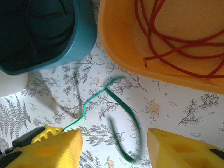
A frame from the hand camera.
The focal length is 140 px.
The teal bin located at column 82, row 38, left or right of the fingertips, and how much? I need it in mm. left: 36
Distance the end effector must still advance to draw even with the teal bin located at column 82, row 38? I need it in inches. 3.8
